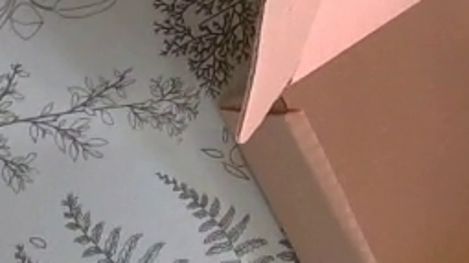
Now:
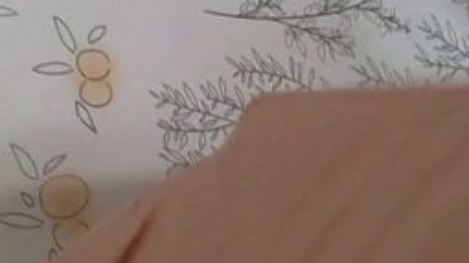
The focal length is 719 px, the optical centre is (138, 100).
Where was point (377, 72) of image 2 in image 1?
out of view
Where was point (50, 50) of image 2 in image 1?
out of view
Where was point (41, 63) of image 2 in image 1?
out of view
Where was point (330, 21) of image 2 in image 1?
out of view
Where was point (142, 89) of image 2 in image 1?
out of view
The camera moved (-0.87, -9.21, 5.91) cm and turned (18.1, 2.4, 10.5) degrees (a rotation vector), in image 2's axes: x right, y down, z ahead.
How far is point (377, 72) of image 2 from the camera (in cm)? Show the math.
Match in image 1: out of view, so can't triangulate
Depth by eye ≈ 23.1 cm
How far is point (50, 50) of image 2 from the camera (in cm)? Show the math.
Match in image 1: out of view, so can't triangulate
Depth by eye ≈ 19.1 cm
